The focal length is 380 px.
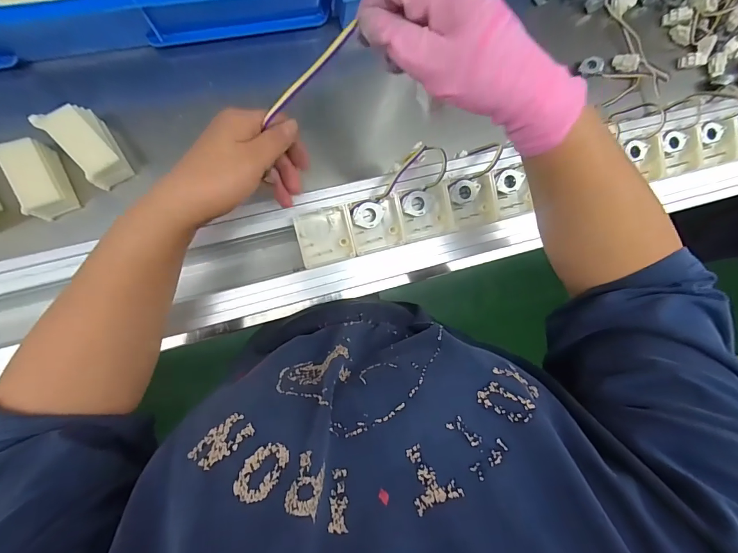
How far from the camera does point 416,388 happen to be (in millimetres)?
240

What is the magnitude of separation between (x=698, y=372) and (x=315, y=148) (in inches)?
23.99

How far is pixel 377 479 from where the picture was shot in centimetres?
20.7

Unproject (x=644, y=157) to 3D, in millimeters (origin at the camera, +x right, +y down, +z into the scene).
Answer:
(301, -130, 416)

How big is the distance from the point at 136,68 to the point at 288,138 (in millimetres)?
359

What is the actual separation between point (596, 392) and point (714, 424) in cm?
5.8

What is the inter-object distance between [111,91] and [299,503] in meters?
0.555

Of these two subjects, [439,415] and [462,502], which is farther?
[439,415]

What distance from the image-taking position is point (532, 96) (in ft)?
0.730

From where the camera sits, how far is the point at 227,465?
198mm

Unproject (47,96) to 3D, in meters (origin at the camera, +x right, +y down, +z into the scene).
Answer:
(-0.394, -0.221, 0.467)

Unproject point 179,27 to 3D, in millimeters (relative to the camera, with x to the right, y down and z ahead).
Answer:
(-229, -301, 461)

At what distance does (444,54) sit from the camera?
0.215m

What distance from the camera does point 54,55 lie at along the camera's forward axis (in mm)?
454

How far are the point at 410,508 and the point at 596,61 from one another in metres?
0.633

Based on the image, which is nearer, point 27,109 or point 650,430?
point 650,430

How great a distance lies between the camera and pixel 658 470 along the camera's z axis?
0.598 ft

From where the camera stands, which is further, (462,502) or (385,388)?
(385,388)

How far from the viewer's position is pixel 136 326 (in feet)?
0.816

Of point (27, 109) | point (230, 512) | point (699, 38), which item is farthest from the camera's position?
point (699, 38)

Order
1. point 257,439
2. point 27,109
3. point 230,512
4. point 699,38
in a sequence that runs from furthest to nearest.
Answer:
point 699,38
point 27,109
point 257,439
point 230,512

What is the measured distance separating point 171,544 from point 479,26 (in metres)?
0.294

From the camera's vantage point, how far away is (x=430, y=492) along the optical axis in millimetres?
198
